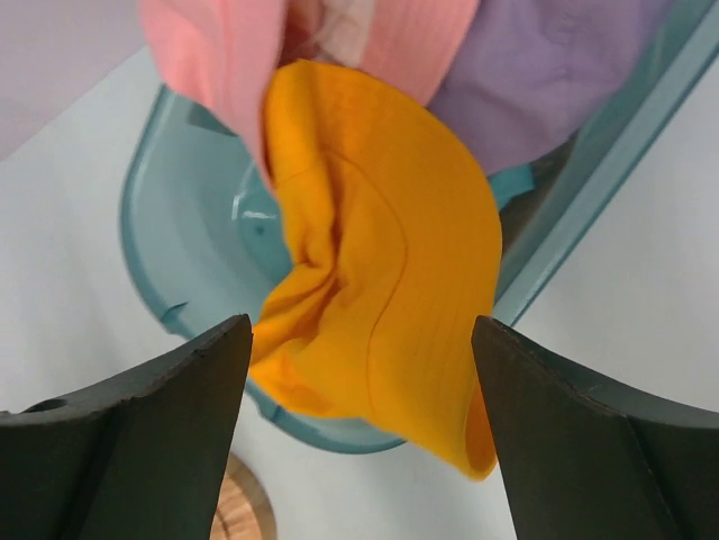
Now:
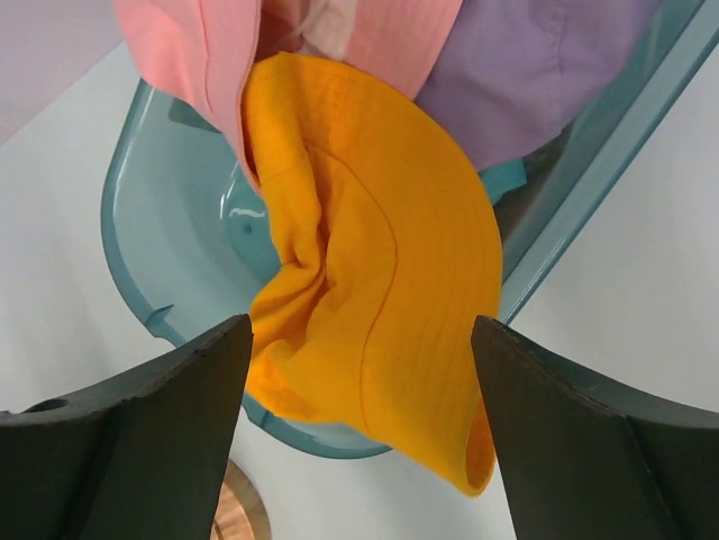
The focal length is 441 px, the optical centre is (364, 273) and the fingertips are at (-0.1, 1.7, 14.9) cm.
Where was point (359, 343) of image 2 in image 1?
[365, 335]
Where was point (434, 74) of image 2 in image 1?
[446, 83]
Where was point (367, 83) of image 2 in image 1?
[381, 90]
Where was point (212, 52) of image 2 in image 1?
[234, 59]
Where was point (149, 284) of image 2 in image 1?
[165, 281]
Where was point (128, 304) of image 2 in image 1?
[145, 300]
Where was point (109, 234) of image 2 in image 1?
[127, 233]
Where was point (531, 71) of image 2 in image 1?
[540, 80]
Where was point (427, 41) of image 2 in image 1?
[440, 50]
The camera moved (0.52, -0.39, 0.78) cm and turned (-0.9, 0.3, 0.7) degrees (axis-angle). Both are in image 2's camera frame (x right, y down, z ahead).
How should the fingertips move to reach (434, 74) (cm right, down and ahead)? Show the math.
Match in image 1: (446, 83)
Lens distortion: small
Without the rotation = (446, 83) rotated by (0.9, -0.3, -0.7) degrees = (442, 74)
Shift in x = 442 - 434 = 8 px, too small to triangulate
Depth by eye ≈ 21.4 cm
Right of the camera = (x - centre x) * depth / focal length = (434 - 364) * 21.4 / 441 = 3.4 cm
Down from the camera = (y - centre y) * depth / focal length = (74 - 273) * 21.4 / 441 = -9.7 cm
Offset = (right, down, depth) - fingertips = (3.4, -9.7, 21.4) - (-0.1, 1.7, 14.9) = (3.5, -11.4, 6.5) cm
If I closed now, would that point be between the fingertips? no
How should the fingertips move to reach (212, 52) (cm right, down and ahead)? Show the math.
Match in image 1: (234, 59)
Lens distortion: small
Without the rotation = (234, 59) rotated by (0.9, -0.3, -0.7) degrees = (228, 52)
Shift in x = 228 - 212 = 16 px
Pixels from centre = 228 - 364 = -136 px
Depth = (focal length * move right - pixels from centre * move ahead) / shift = (441 * 0.52 - (-136) * 0.78) / 16 = (229.32 - (-106.08)) / 16 = 335.4 / 16 = 21.0 cm
Right of the camera ≈ -7.3 cm
Down from the camera ≈ -10.7 cm
Offset = (right, down, depth) - fingertips = (-7.3, -10.7, 21.0) - (-0.1, 1.7, 14.9) = (-7.2, -12.4, 6.1) cm
If I closed now, would that point be between the fingertips? no
